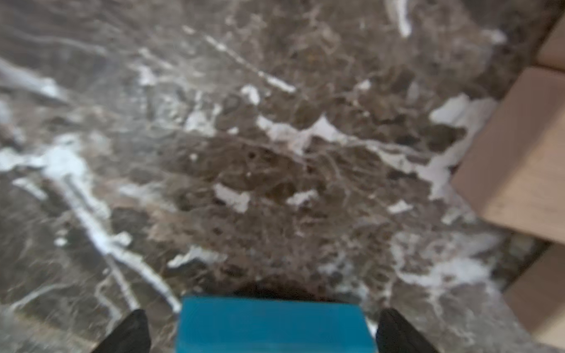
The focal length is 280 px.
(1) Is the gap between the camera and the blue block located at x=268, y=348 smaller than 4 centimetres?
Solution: No
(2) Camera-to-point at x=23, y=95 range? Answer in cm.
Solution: 6.8 centimetres
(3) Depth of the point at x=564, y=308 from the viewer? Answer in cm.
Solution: 7.8 centimetres
